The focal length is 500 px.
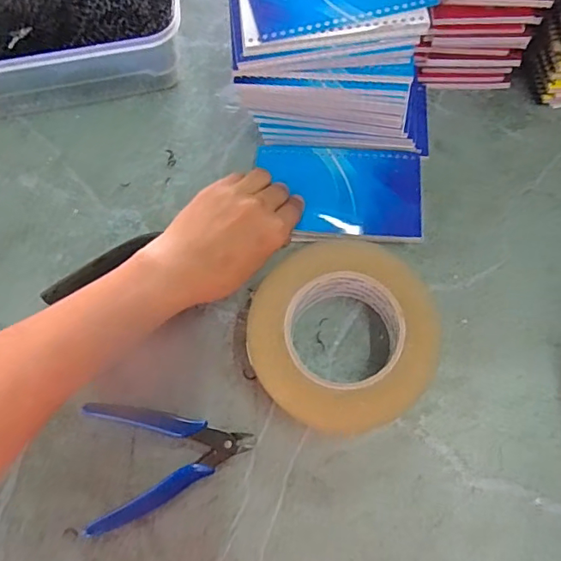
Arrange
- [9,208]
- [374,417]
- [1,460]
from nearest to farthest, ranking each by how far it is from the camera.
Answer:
[1,460]
[374,417]
[9,208]

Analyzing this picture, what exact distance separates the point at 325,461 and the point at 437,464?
0.078 meters

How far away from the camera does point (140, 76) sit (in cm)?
46.4

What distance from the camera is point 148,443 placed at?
371 mm

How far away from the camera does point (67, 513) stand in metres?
0.360

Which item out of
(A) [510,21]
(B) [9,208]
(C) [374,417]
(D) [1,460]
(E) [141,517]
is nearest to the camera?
(D) [1,460]

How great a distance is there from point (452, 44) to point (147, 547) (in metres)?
0.458

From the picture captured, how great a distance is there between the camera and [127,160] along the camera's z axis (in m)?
0.456

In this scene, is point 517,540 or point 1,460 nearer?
point 1,460

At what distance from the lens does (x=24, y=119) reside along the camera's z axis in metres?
0.478

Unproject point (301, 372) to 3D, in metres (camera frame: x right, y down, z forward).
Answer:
(0.014, 0.060, 0.331)

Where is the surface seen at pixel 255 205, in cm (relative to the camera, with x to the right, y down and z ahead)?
(-1.7, -5.0, 33.2)

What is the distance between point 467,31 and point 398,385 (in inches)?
11.91

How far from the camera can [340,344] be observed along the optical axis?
0.386m

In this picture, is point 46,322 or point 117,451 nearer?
point 46,322

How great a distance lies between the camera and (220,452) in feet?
1.187

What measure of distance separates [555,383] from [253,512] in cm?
23.8

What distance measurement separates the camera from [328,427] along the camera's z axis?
326 mm

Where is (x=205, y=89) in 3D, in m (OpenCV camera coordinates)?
(-0.073, -0.185, 0.478)

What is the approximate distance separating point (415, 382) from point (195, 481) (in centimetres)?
16.9

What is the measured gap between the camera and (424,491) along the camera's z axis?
1.144ft

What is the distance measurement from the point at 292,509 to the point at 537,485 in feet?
0.557
